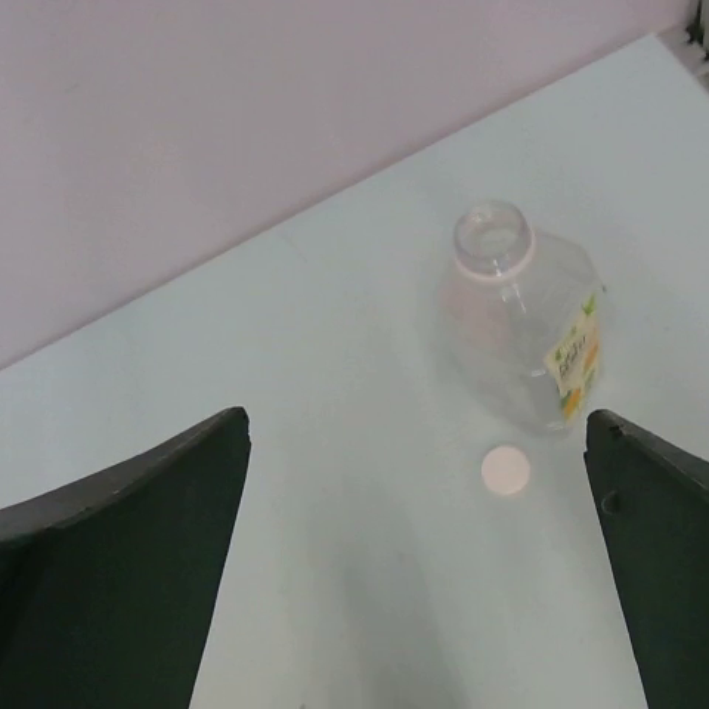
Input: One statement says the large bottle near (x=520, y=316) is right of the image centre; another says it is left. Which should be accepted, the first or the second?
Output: the first
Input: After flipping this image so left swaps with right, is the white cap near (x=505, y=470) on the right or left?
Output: left
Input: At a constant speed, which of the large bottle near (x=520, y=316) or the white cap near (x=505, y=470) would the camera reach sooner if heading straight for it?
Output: the large bottle
